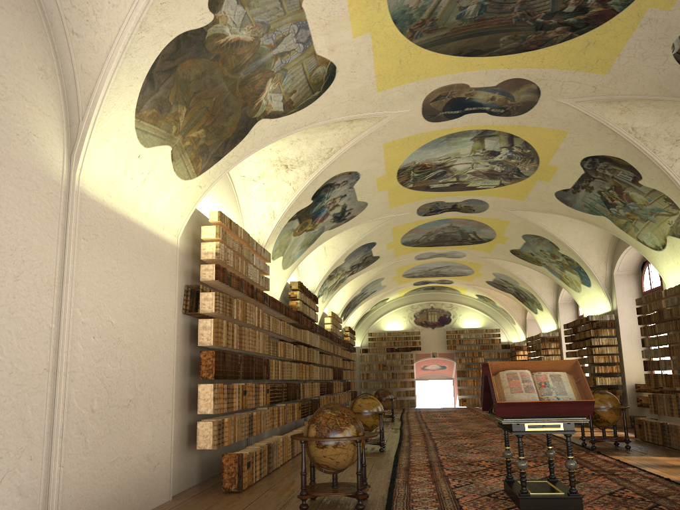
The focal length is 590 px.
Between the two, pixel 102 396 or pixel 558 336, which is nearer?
pixel 102 396

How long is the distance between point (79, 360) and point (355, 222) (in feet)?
42.1

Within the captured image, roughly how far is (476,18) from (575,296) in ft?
56.5

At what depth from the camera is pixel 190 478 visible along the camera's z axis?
33.7 ft

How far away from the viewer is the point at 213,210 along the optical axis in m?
12.2

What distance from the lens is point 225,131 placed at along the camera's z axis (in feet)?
31.5

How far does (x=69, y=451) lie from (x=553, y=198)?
49.5 feet

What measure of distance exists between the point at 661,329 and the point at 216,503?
1188cm

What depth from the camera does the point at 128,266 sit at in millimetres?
8096

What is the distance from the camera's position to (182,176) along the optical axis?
30.6 feet

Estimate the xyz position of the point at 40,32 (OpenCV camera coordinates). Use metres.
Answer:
(-3.29, -2.57, 6.47)

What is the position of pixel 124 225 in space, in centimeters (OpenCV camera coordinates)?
(-294, -56, 803)

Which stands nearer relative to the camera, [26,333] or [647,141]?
[26,333]

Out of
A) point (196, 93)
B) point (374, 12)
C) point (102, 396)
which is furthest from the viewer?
point (374, 12)

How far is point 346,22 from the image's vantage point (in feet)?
29.2

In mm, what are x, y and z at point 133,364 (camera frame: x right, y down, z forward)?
(-2848, 1342, 8105)

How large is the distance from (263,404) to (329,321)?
12.8 meters

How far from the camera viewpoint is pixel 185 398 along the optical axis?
10.2m

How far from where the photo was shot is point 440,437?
17.6 metres

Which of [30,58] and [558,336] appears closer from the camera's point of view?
[30,58]

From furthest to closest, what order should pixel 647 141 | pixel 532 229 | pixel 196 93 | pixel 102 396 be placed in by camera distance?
pixel 532 229 → pixel 647 141 → pixel 196 93 → pixel 102 396

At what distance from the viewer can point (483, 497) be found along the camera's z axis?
28.3ft

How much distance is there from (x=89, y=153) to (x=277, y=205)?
7.27m
